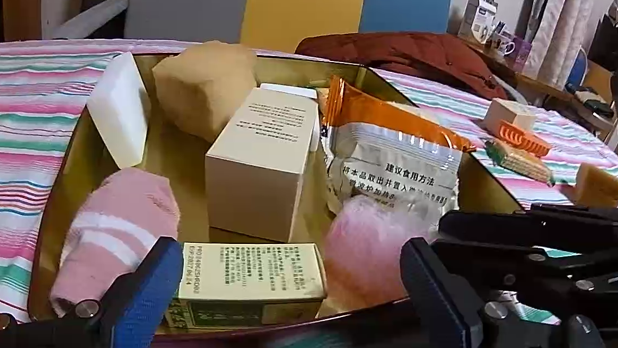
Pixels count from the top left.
If an ultrasonic sensor beside the lens pinged both, which echo would return first: the white sponge block at x=118, y=110 or the rolled pink sock at x=118, y=231?
the rolled pink sock
If the true camera distance of the white sponge block at x=118, y=110 were mistakenly recorded as the distance of the wrapped wafer, would the recorded value for the wrapped wafer be too low or too high?
too low
If a crop mistakenly cut the part of the container at x=66, y=174 out of the photo, which half was kept, right or left?
right
If the camera rolled a half turn around its lens axis, which side of the image would the rolled pink sock at x=118, y=231 be on, left or right?
right
